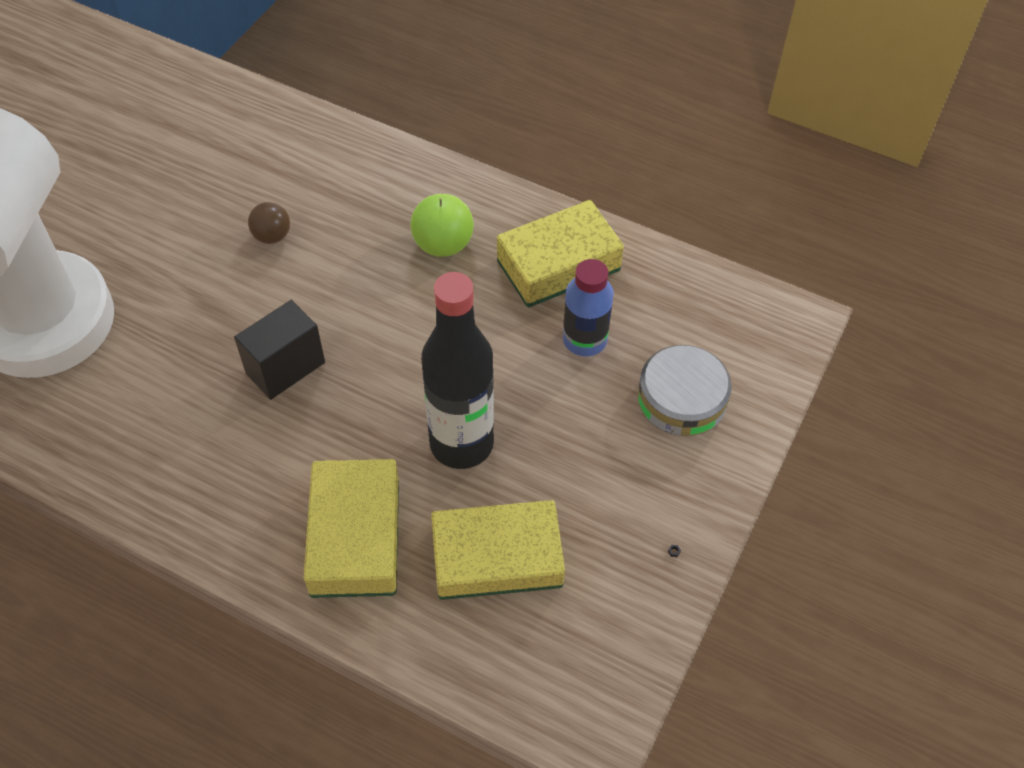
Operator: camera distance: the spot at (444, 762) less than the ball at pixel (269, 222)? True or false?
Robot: False
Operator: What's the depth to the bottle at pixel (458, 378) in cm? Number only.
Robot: 96.2
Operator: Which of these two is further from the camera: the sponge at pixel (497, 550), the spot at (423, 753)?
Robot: spot at (423, 753)
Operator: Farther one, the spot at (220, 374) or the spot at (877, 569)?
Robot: spot at (877, 569)
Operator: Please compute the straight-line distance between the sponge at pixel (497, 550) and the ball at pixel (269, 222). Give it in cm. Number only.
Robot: 42.9
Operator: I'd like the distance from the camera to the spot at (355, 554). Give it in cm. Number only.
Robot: 99.3
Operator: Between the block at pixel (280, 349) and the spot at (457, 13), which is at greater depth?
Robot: spot at (457, 13)
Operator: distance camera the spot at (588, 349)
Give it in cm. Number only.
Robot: 114.3
